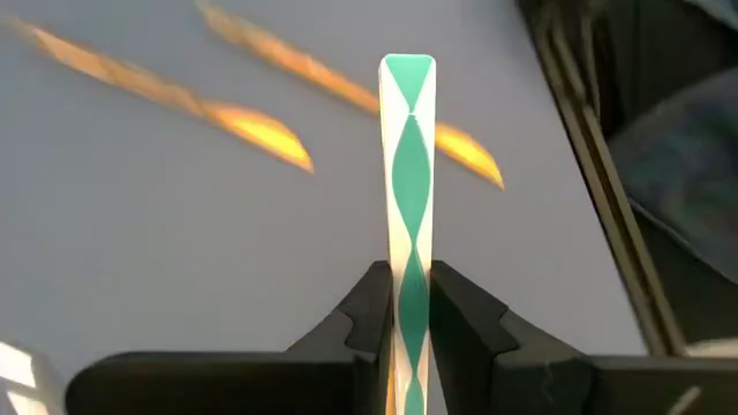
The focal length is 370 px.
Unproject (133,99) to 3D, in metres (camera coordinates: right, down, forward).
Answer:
(-0.149, -0.069, 0.230)

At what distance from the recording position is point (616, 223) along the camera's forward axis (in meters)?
0.214

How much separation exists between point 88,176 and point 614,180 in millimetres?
307

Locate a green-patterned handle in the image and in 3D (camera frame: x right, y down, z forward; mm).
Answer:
[406,173], at (8, -9, 91)

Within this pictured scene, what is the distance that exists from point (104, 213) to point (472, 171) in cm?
21.6

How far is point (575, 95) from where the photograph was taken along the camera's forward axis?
0.768ft

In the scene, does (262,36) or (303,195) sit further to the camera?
(262,36)

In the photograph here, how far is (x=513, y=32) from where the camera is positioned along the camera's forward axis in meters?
0.248

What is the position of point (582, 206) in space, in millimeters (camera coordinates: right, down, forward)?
(125, -3, 220)

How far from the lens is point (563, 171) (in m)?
0.226

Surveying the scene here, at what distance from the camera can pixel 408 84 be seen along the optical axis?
9.0 cm

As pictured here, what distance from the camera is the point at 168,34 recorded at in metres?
0.241

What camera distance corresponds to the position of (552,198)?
0.221m

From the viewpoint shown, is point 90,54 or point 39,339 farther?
point 90,54

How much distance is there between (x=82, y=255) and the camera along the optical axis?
20.7 cm

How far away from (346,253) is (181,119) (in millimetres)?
131

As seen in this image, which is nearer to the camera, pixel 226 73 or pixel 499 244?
pixel 499 244

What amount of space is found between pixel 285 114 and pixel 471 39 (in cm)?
13.1
